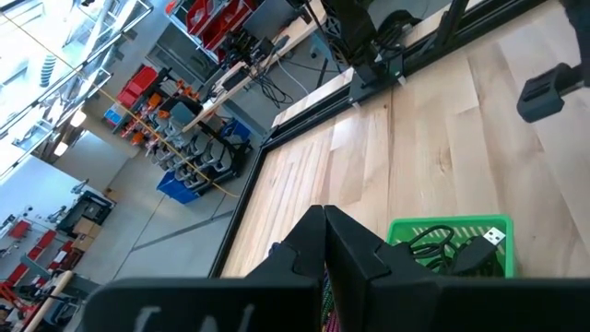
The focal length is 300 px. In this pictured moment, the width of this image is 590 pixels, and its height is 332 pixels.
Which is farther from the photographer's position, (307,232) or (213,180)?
(213,180)

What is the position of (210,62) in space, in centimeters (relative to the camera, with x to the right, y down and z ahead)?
(-155.6, -190.8, 532.1)

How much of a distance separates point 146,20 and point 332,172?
5631 mm

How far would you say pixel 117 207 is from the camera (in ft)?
17.861

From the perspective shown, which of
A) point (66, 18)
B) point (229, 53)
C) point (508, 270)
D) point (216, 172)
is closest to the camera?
point (508, 270)

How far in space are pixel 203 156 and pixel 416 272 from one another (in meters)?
3.342

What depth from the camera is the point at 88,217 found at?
5.093 metres

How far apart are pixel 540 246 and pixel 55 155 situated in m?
6.196

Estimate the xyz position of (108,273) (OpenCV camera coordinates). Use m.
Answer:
(-2.858, 1.578, 4.462)

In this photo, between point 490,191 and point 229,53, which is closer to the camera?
point 490,191

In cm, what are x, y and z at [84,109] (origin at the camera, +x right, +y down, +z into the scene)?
(-350.9, -98.1, 486.2)

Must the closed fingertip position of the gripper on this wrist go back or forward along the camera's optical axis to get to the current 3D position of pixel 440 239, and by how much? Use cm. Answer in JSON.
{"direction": "forward", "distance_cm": 18.2}

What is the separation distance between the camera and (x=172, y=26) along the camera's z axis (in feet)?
16.484

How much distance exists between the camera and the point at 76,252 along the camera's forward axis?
192.18 inches

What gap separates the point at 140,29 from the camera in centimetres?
490.6

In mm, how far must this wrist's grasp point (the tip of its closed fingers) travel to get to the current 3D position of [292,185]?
527

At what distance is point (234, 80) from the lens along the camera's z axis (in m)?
2.274

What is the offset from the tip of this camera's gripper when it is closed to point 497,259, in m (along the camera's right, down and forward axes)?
(0.154, 0.056, 0.134)

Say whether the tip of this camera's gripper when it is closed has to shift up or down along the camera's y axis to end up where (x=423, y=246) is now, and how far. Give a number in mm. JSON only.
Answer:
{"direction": "down", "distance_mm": 55}

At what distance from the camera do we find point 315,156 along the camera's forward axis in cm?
64.3

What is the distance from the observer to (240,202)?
0.728 metres

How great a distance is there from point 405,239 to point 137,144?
12.197 ft

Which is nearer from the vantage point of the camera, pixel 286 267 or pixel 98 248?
pixel 286 267

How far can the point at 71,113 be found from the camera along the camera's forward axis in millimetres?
4799

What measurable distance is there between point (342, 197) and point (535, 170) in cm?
26.2

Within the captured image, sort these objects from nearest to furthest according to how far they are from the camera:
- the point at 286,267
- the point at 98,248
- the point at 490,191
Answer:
the point at 286,267 < the point at 490,191 < the point at 98,248

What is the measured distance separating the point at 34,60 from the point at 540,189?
611.5 cm
